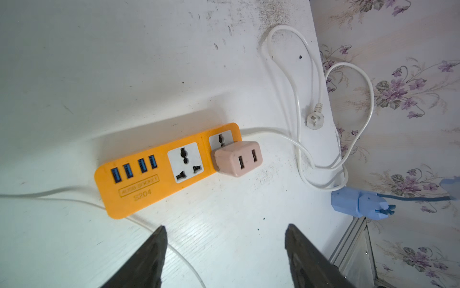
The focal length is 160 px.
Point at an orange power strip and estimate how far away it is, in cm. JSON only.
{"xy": [141, 178], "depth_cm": 15.4}
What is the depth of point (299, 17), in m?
0.346
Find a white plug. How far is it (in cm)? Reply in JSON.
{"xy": [315, 118], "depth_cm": 34.0}
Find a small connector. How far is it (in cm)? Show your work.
Location: (238, 157)
Endpoints: (215, 167), (260, 150)
Apparent size = √((260 - 215)² + (167 - 150)²) = 48 px
Real size ≈ 5.3 cm
Distance from the camera = focal length × real size / apparent size = 160 × 5.3 / 48 = 17.7 cm
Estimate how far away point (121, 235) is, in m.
0.170
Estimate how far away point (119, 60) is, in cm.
17.3
